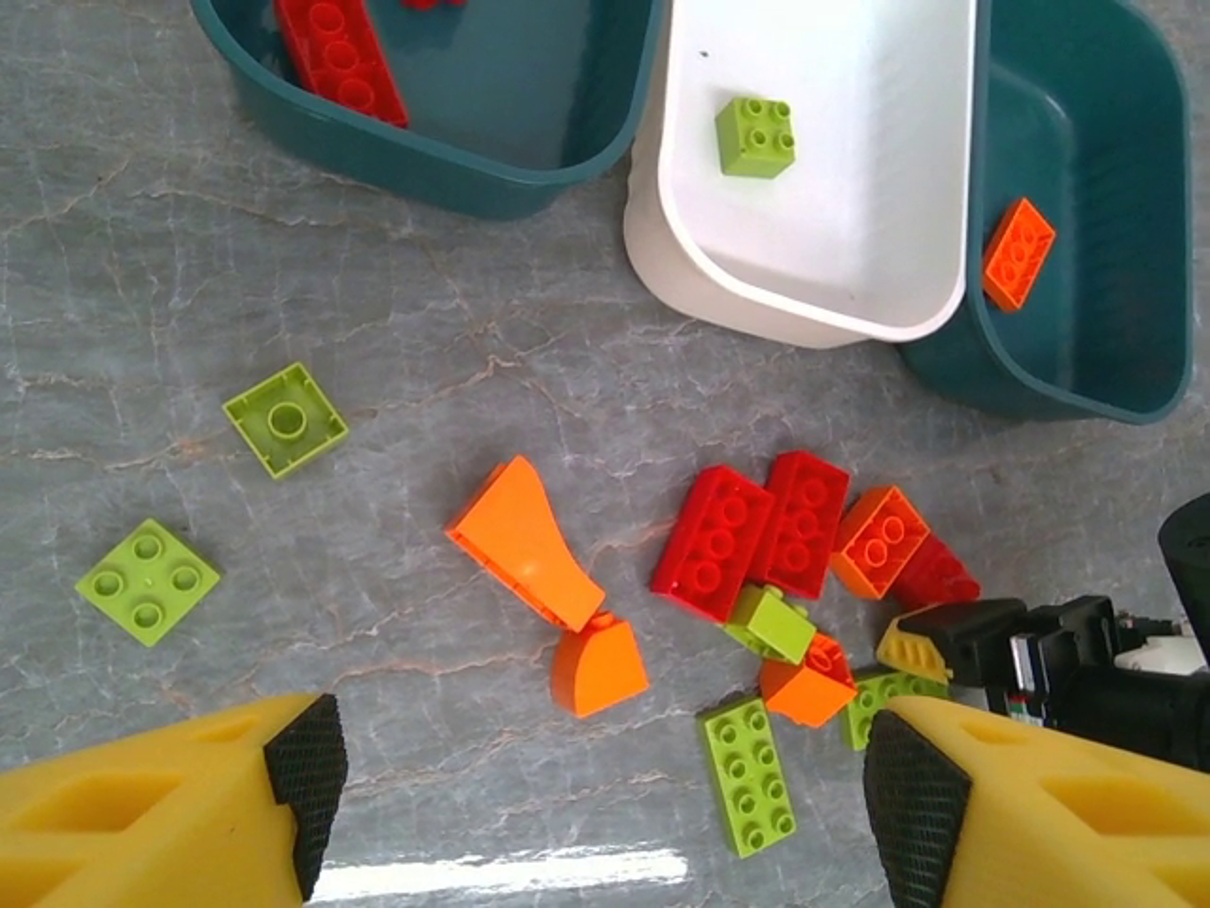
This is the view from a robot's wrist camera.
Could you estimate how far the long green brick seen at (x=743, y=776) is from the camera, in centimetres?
32.9
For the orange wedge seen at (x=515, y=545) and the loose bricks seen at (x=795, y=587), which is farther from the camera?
loose bricks
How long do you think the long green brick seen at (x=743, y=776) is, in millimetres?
66
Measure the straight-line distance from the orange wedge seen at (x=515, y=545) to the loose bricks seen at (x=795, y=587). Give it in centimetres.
13.5
